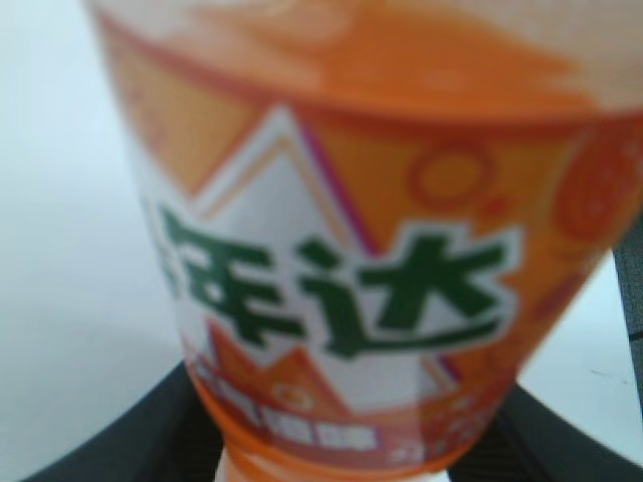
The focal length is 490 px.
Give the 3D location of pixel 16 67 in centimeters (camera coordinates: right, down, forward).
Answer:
(-16.6, -8.5, 27.1)

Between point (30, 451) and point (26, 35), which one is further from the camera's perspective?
point (26, 35)

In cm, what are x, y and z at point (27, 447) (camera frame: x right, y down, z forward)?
(-9.5, 7.2, 16.0)

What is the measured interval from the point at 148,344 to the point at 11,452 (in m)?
0.05

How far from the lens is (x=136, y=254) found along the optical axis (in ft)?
0.69

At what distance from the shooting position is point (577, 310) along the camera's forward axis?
0.20 meters

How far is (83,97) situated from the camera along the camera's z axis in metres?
0.27

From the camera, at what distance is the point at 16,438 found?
0.16 metres

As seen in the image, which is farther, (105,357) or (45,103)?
(45,103)

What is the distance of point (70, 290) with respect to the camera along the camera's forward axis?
19.8 cm

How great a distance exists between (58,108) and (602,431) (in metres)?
0.28

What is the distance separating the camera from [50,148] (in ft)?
0.81

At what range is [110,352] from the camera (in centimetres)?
18.2

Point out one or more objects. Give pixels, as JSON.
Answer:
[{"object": "label", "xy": [342, 281]}]

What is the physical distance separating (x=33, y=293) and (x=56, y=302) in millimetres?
11

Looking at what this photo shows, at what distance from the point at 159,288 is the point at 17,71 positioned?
0.16m

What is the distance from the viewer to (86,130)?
0.25 metres
